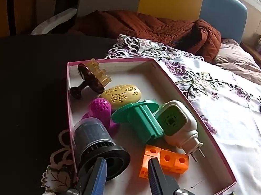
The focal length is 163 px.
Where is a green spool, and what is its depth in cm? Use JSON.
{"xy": [141, 122], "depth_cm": 21.3}
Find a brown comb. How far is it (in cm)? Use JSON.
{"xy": [91, 77], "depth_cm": 23.7}
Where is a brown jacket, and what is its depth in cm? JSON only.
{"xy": [157, 27], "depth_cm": 71.8}
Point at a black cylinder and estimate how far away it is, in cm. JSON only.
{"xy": [98, 142], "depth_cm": 16.5}
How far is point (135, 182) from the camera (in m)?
0.19
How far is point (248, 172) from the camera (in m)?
0.22
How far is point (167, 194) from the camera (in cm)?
7.7
